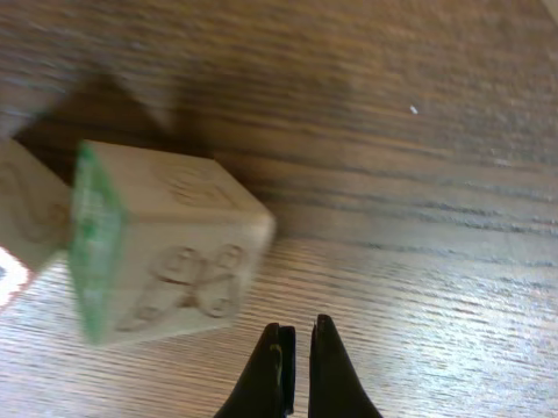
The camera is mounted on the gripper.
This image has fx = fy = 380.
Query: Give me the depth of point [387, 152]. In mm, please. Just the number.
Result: 96
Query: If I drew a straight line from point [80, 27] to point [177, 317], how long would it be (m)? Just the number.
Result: 0.069
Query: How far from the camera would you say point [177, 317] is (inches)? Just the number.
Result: 3.0
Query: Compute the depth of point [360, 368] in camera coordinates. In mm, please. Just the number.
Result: 122
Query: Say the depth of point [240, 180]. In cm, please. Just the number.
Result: 9.9
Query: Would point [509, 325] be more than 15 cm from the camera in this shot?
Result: nope
